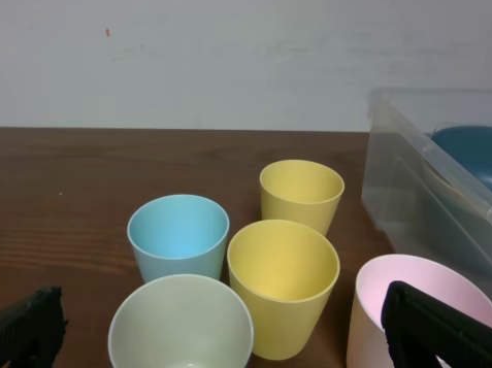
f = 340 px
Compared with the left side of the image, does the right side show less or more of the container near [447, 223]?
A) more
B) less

A) more

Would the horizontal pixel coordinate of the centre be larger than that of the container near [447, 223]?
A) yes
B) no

B) no

